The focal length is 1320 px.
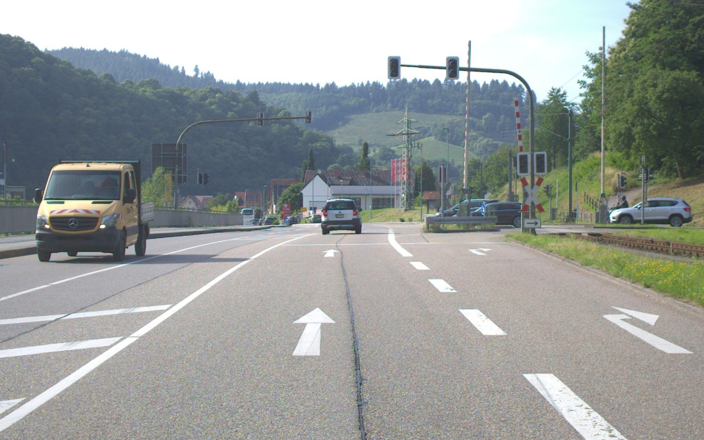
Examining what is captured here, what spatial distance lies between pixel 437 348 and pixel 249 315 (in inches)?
148

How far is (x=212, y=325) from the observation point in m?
14.7

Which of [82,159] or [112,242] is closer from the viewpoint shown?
[112,242]

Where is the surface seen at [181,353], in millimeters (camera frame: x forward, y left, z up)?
(12044, 1552, -1206)

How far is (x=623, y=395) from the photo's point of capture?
9729mm

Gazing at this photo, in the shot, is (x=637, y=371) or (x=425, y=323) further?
(x=425, y=323)

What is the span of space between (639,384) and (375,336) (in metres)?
3.97

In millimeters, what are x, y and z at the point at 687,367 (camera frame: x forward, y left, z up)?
(11160, -2818, -1233)

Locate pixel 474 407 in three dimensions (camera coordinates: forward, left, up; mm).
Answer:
(9275, -855, -1300)

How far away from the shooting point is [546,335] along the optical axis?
1372cm

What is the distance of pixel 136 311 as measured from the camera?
16265mm

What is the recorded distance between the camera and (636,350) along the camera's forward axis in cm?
1240

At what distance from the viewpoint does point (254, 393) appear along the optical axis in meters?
9.83

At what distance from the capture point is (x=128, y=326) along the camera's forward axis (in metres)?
14.4

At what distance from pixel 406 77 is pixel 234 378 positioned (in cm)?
3590

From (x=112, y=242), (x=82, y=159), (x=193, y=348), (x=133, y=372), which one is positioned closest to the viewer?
(x=133, y=372)

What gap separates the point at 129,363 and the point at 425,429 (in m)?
3.66

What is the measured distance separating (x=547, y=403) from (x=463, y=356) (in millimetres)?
2583

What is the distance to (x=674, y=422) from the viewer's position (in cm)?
860

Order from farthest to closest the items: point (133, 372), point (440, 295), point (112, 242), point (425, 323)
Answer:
1. point (112, 242)
2. point (440, 295)
3. point (425, 323)
4. point (133, 372)

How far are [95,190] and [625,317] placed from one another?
1762 centimetres

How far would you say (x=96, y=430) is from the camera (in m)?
8.28

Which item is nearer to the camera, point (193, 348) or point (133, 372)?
point (133, 372)
